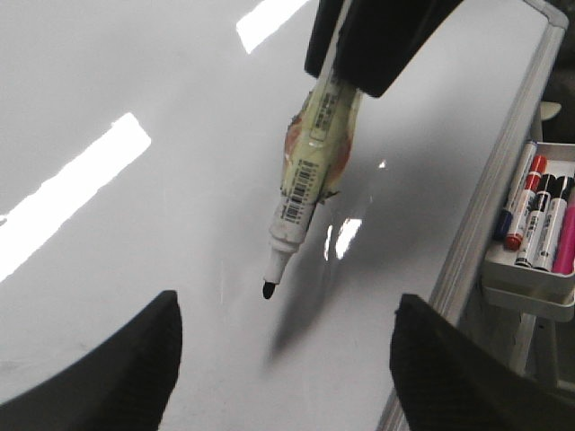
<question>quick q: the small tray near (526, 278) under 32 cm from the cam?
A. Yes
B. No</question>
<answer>B. No</answer>
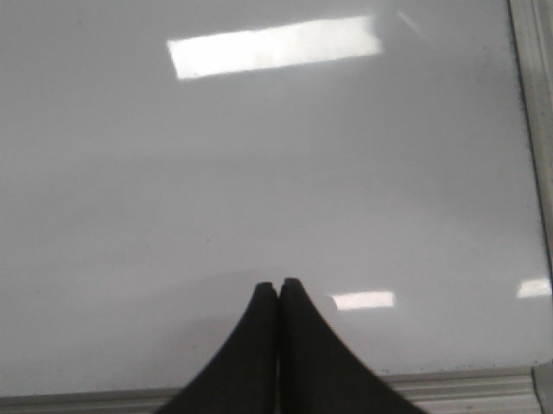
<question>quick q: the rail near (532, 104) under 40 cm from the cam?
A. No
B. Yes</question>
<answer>B. Yes</answer>
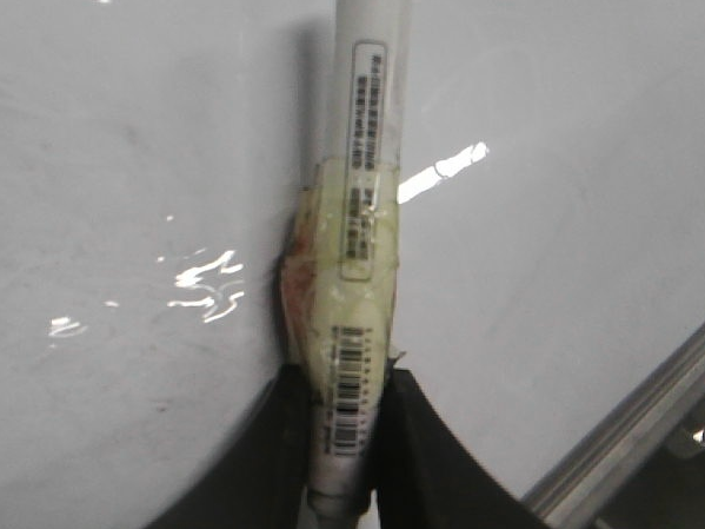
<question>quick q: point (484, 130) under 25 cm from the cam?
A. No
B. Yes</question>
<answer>B. Yes</answer>
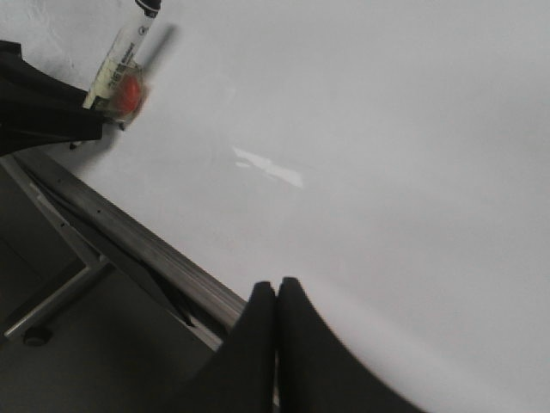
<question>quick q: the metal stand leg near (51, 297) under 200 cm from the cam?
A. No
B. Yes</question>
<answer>B. Yes</answer>
